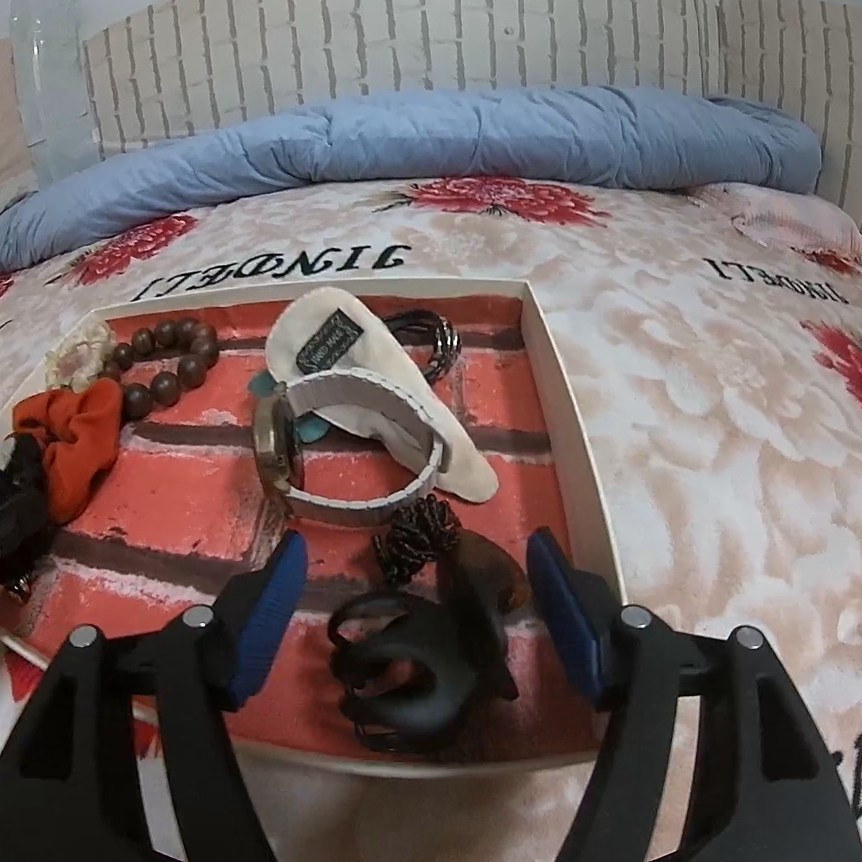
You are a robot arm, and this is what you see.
Does the watch at x=278, y=456 measure narrower than 3 centimetres? Write 1 for yes and 0 for no. -> 0
Which way, left or right, should the white pouch at x=468, y=475 be dragged across the image to reach the watch at x=278, y=456? -> Left.
